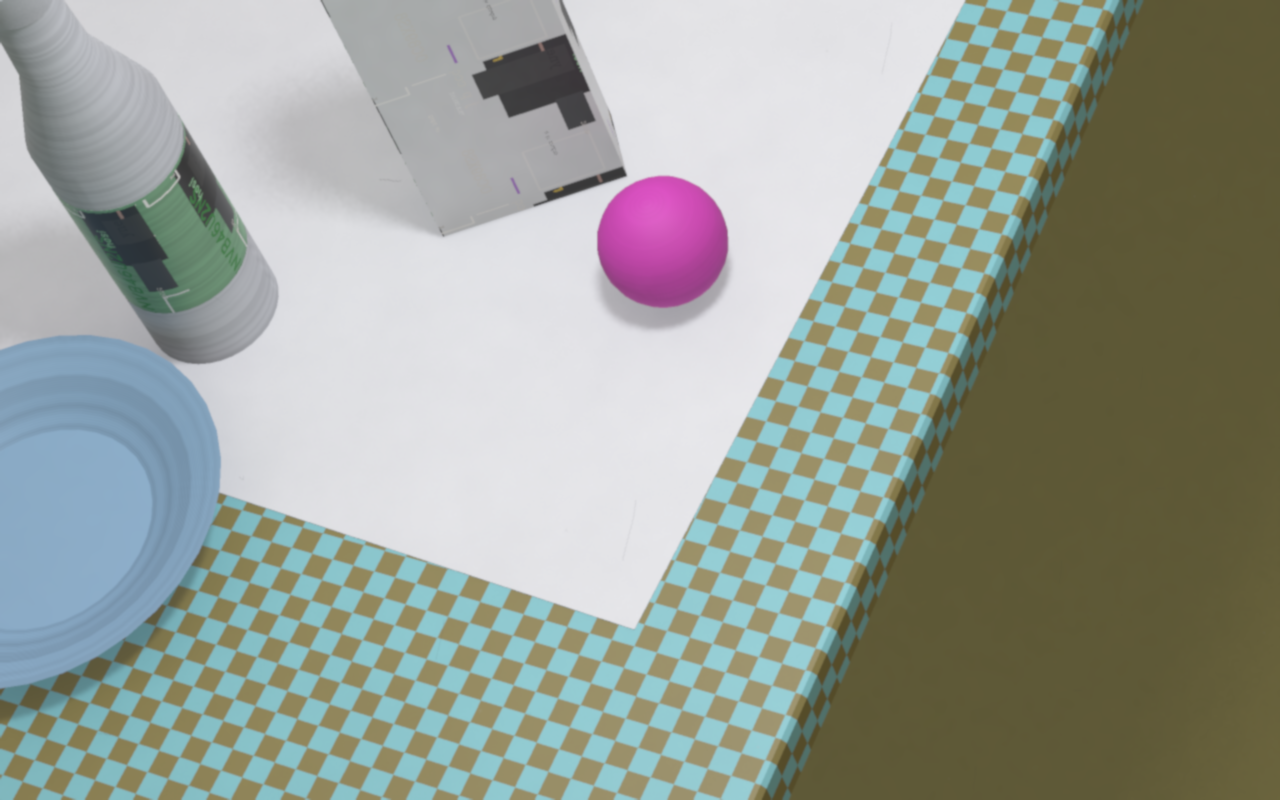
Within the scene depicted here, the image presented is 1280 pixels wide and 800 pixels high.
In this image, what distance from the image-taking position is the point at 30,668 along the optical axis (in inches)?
53.23

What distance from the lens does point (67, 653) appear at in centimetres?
135.3

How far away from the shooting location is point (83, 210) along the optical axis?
1.350m

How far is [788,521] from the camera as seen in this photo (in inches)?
51.98

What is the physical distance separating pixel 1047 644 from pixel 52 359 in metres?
0.921

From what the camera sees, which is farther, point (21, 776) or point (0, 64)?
point (0, 64)

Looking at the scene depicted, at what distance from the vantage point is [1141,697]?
7.011 ft

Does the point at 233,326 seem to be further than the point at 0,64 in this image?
No

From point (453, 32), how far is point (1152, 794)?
0.945 metres

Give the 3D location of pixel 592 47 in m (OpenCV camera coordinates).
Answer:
(-0.021, -0.158, 1.481)

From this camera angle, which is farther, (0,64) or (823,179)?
(0,64)

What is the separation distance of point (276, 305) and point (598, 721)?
26.7 centimetres

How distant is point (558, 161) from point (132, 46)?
0.829 feet

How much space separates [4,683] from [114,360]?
0.159 m

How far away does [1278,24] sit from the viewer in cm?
240.1

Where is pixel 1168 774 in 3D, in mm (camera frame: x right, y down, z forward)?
(336, 238, 2103)

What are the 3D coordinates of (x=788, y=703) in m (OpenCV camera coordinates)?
(0.057, 0.117, 1.276)

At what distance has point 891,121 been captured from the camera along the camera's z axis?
1415 millimetres

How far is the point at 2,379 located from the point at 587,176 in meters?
0.270

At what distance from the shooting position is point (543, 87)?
1.378m

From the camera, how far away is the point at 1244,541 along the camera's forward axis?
2179 mm
